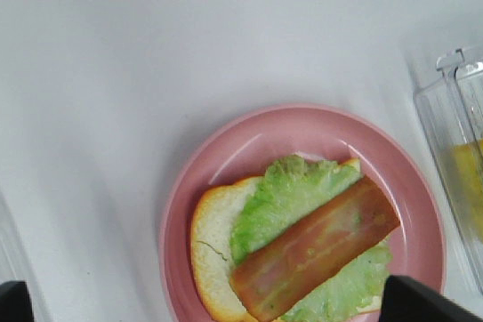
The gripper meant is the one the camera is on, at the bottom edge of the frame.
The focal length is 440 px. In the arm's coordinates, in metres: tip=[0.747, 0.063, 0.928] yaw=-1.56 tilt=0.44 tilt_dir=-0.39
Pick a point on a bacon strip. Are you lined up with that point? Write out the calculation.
Bacon strip: at (282, 271)
Where the gripper would land: (151, 249)
Gap right in the image ≈ 0.085 m
Gap up in the image ≈ -0.012 m
Image right, in the arm's axes = (cos(yaw), sin(yaw)) = (cos(-1.56), sin(-1.56)) = (0.011, -1.000)
Image up, in the arm's axes = (-sin(yaw), cos(yaw)) = (1.000, 0.011)
Move = gap right * image right + gap up * image up = 0.085 * (0.011, -1.000) + (-0.012) * (1.000, 0.011) = (-0.011, -0.085) m
Goal = tip + move = (0.747, 0.063) + (-0.011, -0.085) = (0.736, -0.022) m
Distance to move = sqrt((-0.011)^2 + (-0.085)^2) = 0.086 m
Lined up (within 0.02 m)? 0.086 >= 0.02, so no
